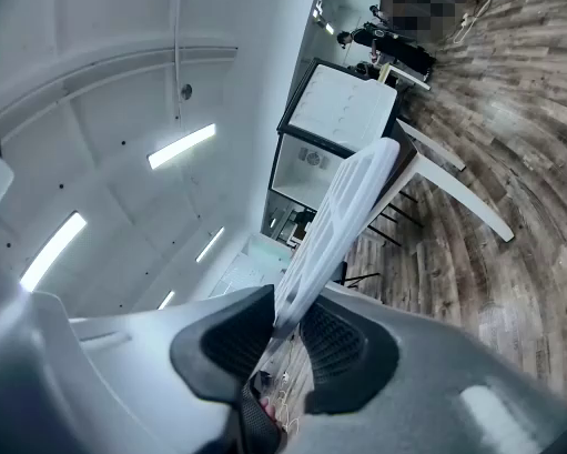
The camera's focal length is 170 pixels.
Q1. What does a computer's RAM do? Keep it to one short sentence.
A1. RAM temporarily holds the data and programs the computer is actively using.

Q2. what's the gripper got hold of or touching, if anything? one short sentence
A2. It's holding a white, slotted, flat plastic-looking item between its dark fingers.

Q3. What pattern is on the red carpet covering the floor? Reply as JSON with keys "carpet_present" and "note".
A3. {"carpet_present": false, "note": "The floor isn't red carpet, it's brownish-grey wood-look planks."}

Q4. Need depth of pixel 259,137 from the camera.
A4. 3.32m

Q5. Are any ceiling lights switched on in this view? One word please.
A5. Yes

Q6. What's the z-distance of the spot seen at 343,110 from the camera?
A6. 0.57m

